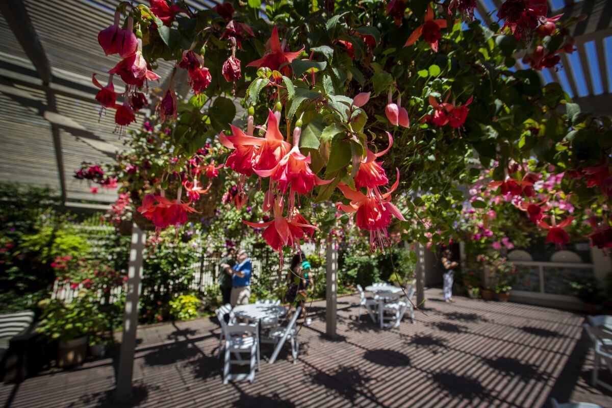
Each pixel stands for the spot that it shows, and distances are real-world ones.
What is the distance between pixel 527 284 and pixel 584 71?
7.34 metres

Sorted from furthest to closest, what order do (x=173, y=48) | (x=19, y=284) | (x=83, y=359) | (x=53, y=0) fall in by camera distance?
(x=19, y=284) > (x=83, y=359) > (x=53, y=0) > (x=173, y=48)

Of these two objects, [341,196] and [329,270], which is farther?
[329,270]

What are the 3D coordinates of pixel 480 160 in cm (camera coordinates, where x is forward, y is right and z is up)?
(104, 65, 16)

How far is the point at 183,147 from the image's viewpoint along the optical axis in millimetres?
929

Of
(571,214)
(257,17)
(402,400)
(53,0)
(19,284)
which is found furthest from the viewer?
(19,284)

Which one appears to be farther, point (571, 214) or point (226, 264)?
point (226, 264)

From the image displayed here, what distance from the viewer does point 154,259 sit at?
5.55 metres

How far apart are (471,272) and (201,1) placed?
30.4 ft

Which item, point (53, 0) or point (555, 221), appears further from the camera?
point (53, 0)

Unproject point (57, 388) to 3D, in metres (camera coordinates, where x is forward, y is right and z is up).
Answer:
(2.99, -2.64, -1.96)

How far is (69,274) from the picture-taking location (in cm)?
438

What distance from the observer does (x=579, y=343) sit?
4.31 meters

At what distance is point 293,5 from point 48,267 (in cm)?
619

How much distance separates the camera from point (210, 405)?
2635 mm

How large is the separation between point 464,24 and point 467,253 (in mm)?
8529

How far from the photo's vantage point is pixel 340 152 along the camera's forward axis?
1.14 feet

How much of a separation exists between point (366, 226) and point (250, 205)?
984 millimetres

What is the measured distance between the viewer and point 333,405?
2.59 m

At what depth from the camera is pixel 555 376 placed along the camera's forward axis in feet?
10.6

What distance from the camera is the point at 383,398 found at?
271 cm

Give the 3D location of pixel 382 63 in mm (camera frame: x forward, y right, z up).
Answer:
(812, 220, 405)

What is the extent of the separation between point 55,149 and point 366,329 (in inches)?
248
